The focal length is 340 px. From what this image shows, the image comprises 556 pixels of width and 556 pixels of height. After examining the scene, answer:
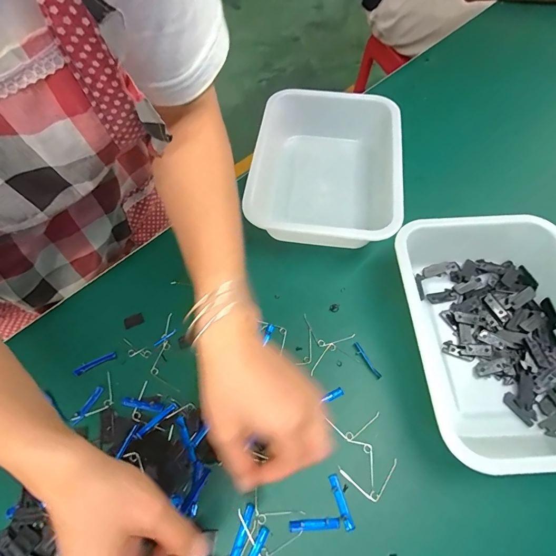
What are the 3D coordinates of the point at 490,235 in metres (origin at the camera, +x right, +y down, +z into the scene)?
(0.245, -0.049, 0.396)

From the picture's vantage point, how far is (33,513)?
12.18 inches

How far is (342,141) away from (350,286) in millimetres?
236

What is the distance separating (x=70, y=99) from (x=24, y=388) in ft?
0.70

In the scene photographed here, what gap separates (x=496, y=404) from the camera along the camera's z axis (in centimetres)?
35.1

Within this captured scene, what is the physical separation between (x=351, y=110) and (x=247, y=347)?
40.2 cm

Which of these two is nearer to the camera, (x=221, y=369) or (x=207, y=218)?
(x=221, y=369)

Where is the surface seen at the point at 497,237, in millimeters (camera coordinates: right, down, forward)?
(254, -47, 397)

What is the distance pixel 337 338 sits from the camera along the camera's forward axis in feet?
1.27

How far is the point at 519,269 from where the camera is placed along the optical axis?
0.41 m

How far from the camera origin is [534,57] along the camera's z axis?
2.261ft

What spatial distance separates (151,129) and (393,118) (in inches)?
14.08

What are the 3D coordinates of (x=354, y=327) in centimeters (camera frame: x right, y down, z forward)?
(8.7, 5.6, 39.1)

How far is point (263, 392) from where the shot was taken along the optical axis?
0.24m

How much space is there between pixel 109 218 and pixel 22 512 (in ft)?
0.96

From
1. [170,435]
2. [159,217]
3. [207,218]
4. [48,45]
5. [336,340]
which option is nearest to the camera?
[48,45]

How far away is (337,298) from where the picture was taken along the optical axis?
16.12 inches

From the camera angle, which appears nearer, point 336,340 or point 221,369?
point 221,369

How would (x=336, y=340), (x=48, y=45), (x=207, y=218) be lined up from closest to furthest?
(x=48, y=45) < (x=207, y=218) < (x=336, y=340)

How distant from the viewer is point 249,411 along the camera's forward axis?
24.1 centimetres

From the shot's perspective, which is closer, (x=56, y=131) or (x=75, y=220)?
(x=56, y=131)

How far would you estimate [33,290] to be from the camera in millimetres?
382

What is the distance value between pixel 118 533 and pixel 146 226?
1.252 feet
